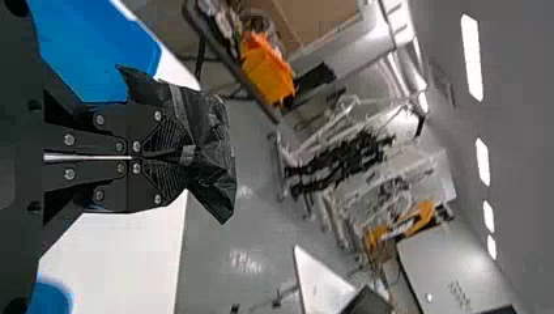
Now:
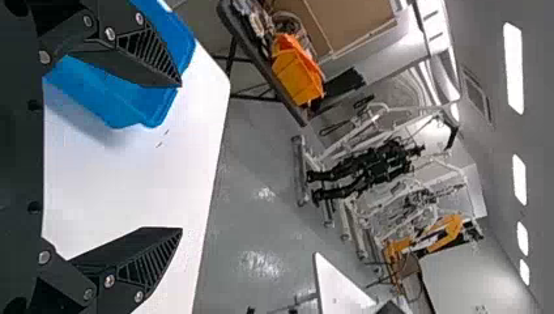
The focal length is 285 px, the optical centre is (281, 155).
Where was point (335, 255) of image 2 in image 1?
[316, 247]
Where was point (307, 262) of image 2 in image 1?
[289, 256]
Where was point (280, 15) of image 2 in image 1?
[248, 11]
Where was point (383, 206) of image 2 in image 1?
[360, 195]
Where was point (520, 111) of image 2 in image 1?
[480, 99]
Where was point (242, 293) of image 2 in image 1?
[226, 291]
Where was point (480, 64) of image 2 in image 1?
[442, 55]
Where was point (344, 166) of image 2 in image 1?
[319, 161]
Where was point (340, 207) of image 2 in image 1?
[319, 199]
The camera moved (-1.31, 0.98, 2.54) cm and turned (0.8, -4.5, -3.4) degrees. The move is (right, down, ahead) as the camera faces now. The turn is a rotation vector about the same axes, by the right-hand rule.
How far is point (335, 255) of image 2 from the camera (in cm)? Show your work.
In image 1: (316, 247)
Lens distortion: small
Corrected for the turn = (316, 247) rotated by (-0.8, 4.5, 3.4) degrees = (333, 255)
Disparity in x = 333 - 335 = -2 px, too small to triangulate
Estimated depth: about 336.9 cm
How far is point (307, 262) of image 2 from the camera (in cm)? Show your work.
In image 1: (289, 256)
Lens distortion: small
Corrected for the turn = (289, 256) rotated by (-0.8, 4.5, 3.4) degrees = (305, 262)
Disparity in x = 305 - 307 = -2 px, too small to triangulate
Estimated depth: about 268.8 cm
